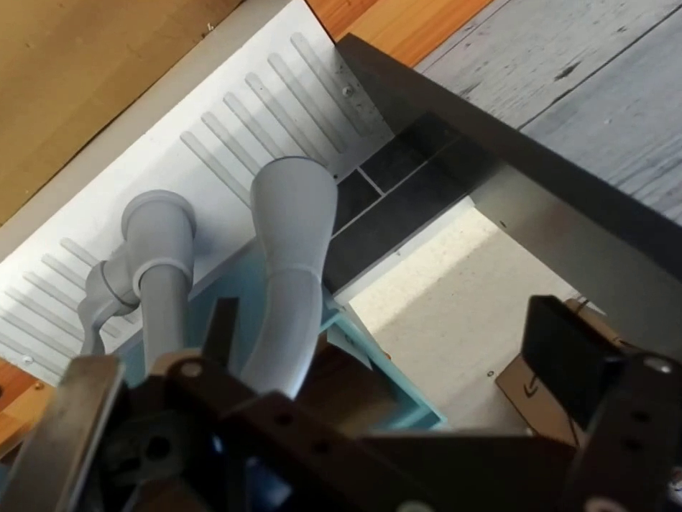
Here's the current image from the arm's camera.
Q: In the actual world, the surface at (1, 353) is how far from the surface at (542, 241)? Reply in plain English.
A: The actual distance between the surface at (1, 353) and the surface at (542, 241) is close to 37.5 centimetres.
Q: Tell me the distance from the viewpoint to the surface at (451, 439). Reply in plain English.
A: The depth of the surface at (451, 439) is 9.8 centimetres.
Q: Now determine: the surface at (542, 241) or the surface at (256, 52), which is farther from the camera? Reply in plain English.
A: In terms of distance to the camera, between the surface at (542, 241) and the surface at (256, 52) the larger belongs to the surface at (256, 52).
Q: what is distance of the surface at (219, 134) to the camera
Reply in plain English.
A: Seen from the camera, the surface at (219, 134) lies at a depth of 33.0 centimetres.
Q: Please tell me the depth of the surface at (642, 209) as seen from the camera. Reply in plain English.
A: The photo places the surface at (642, 209) at a depth of 14.7 centimetres.
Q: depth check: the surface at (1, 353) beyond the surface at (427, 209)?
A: Yes
